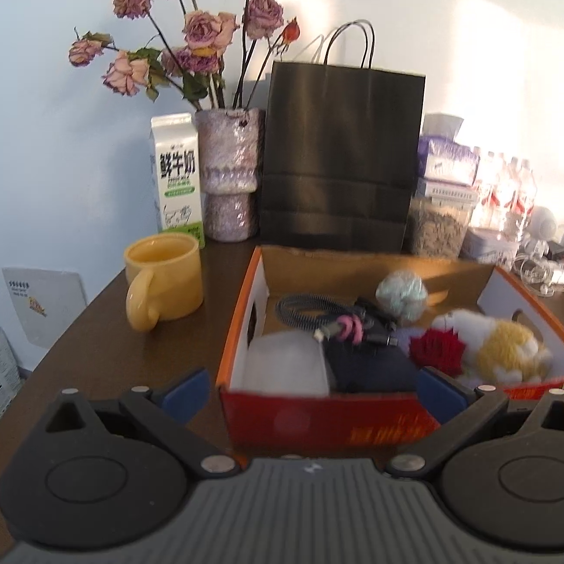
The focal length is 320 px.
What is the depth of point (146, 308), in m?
0.30
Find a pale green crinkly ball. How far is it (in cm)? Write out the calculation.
Pixel: (403, 293)
Endpoints: (385, 277), (422, 314)
Size in the image = √((422 − 385)² + (314 − 277)²) = 52 px
Physical size ≈ 6.2 cm
Depth = focal length × physical size ÷ size in the image = 320 × 6.2 ÷ 52 = 38.2 cm
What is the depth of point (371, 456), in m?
0.23
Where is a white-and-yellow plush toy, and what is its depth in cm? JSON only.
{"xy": [498, 343], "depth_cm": 25.2}
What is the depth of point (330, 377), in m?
0.24
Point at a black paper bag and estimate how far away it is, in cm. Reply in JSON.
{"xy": [342, 161], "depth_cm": 50.7}
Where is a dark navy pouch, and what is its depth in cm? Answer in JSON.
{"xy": [372, 369], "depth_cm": 25.0}
